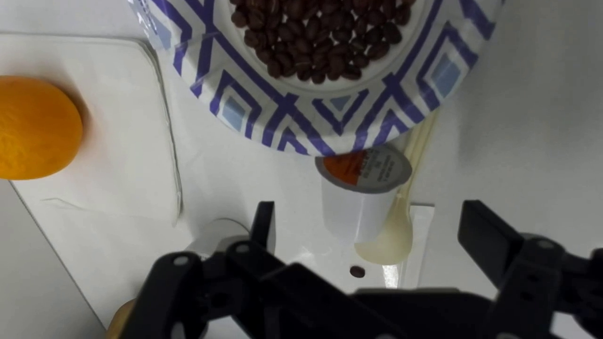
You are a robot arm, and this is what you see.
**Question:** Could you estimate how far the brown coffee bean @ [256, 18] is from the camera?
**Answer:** around 17.4cm

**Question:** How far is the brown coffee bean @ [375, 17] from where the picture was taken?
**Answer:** around 16.6cm

